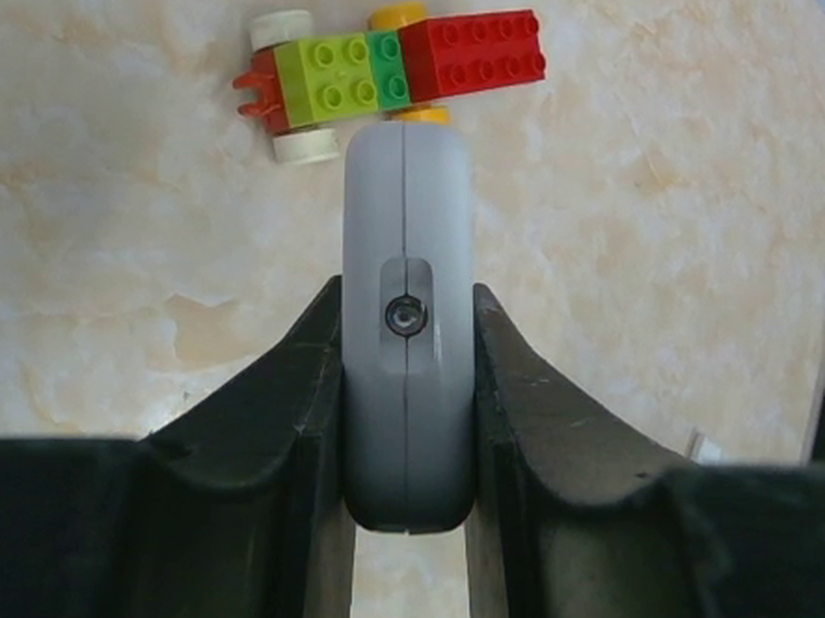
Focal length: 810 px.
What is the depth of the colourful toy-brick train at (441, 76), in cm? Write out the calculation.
Physical size ≈ 12.5 cm
Edges: (252, 90), (544, 69)
Size in pixels = √((544 - 252)² + (90 - 69)²) = 293 px
Depth = focal length · physical size / size in pixels = 810 · 12.5 / 293 = 34.6 cm
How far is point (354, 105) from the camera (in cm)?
31.6
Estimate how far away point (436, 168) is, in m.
0.108
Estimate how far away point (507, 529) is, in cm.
8.1
